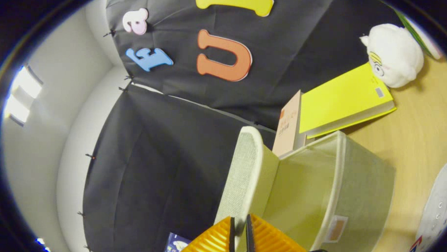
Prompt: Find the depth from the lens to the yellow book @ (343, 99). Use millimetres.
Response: 325 millimetres.

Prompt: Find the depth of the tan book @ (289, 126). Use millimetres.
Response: 550 millimetres.

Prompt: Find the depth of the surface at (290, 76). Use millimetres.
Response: 658 millimetres.

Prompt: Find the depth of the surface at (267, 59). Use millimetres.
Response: 636 millimetres.

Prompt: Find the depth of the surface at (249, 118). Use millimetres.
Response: 1032 millimetres.

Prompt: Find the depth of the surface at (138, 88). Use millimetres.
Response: 1121 millimetres.

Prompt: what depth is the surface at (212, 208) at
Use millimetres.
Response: Roughly 852 millimetres from the viewpoint.

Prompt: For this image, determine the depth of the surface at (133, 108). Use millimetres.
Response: 1060 millimetres from the camera.

